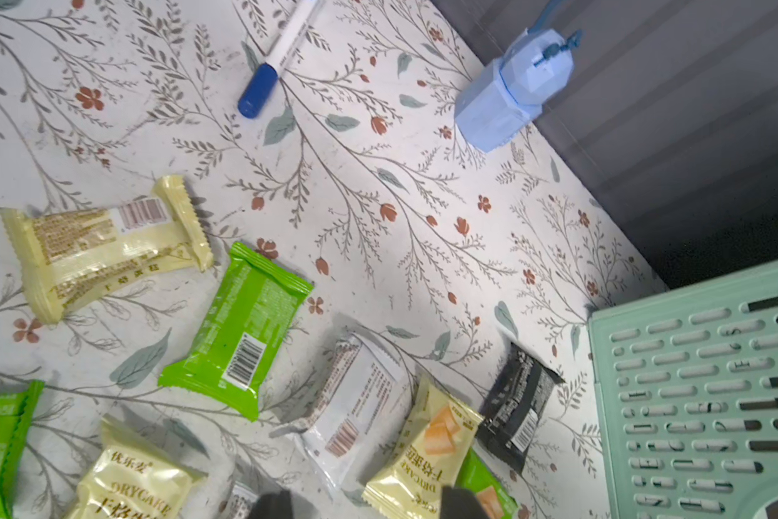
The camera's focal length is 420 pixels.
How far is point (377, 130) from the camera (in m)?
0.351
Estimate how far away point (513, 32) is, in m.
0.458
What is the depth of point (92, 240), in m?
0.205
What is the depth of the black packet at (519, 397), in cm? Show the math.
Real size ≈ 7.4 cm
Opposite edges: (494, 454), (537, 360)
Size in the image = √((537 − 494)² + (454 − 360)²) = 103 px
Distance = focal length × real size ÷ size in the image = 420 × 7.4 ÷ 103 = 30.2 cm
